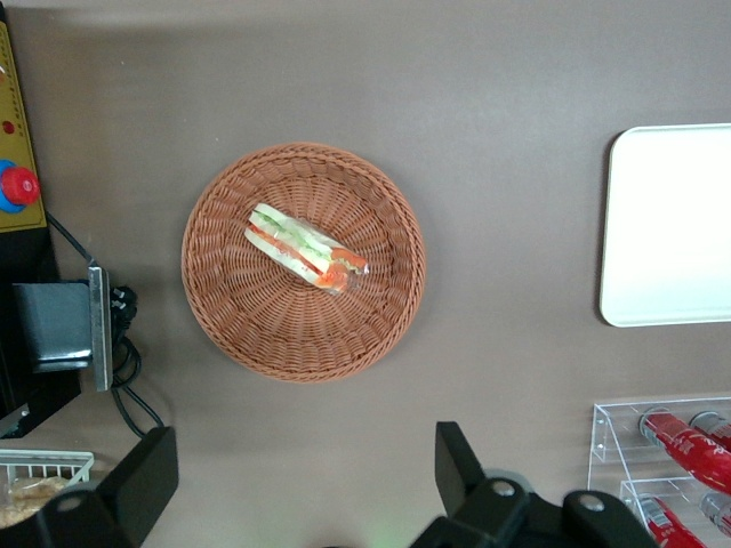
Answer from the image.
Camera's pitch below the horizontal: 79°
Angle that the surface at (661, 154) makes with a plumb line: 89°
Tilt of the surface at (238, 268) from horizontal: 9°
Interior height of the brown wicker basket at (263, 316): 4.6 centimetres
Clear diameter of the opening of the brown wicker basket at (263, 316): 27.5 centimetres
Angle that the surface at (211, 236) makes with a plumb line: 46°
